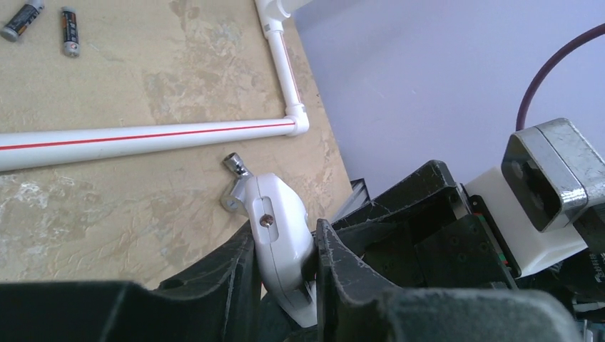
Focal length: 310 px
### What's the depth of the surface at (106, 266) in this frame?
25.2 cm

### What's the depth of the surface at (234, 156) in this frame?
37.7 cm

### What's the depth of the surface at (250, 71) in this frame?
46.7 cm

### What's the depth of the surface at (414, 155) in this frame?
66.6 cm

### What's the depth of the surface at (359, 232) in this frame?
20.0 cm

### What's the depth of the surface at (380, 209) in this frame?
19.5 cm

